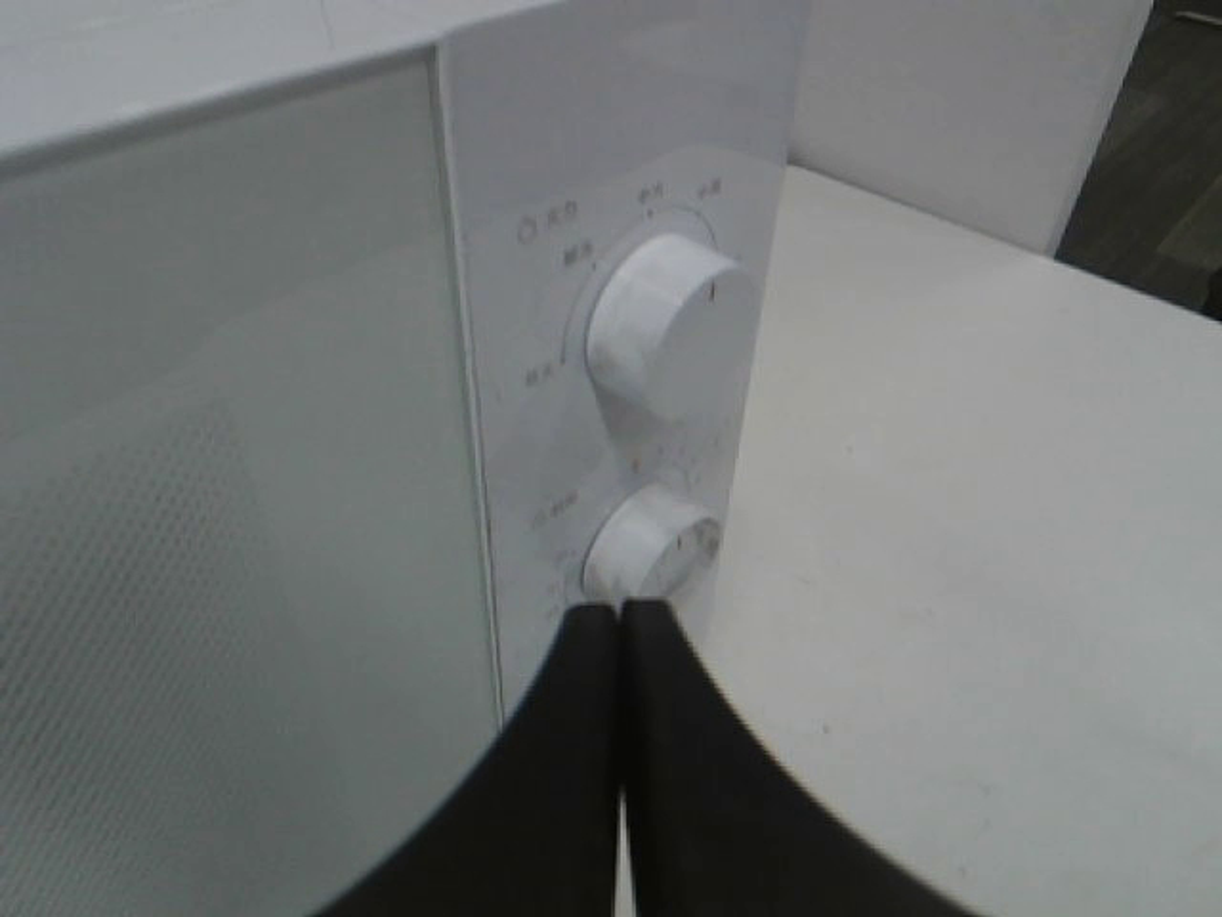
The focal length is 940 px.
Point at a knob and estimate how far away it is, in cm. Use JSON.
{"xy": [673, 325], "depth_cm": 21.8}
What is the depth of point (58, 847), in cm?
16.6
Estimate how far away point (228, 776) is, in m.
0.193
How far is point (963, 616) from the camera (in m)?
0.394
